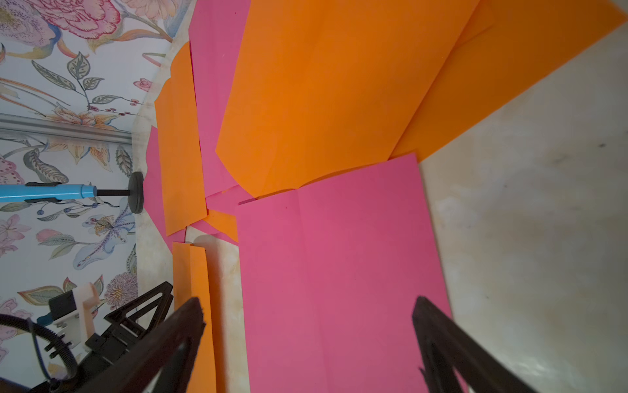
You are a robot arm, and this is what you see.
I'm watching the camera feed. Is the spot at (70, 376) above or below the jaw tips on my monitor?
below
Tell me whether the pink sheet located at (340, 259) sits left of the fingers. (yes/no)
no
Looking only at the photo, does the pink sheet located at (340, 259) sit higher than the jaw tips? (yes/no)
yes
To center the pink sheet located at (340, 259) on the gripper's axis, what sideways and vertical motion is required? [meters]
0.026 meters right, then 0.039 meters down
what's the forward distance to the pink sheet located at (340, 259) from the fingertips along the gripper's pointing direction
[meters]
0.074 meters
